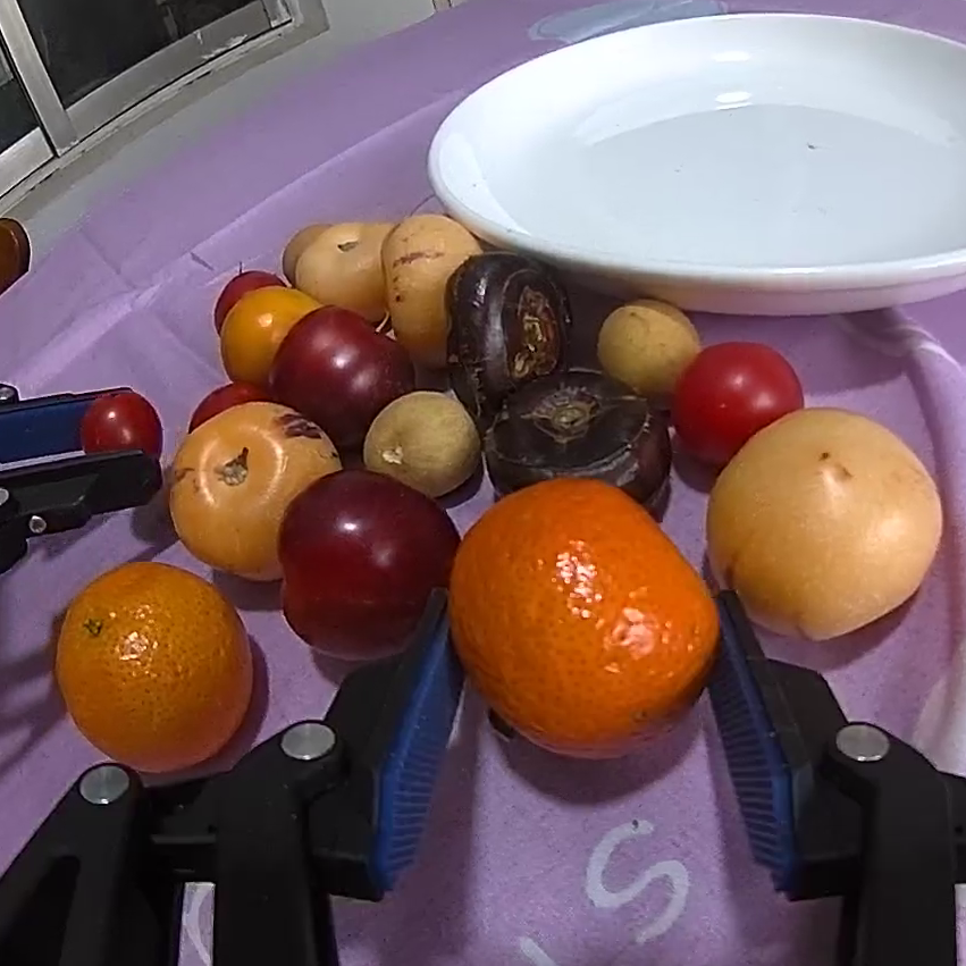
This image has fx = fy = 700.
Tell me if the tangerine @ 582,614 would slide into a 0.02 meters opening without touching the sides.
no
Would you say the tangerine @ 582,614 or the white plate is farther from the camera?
white plate
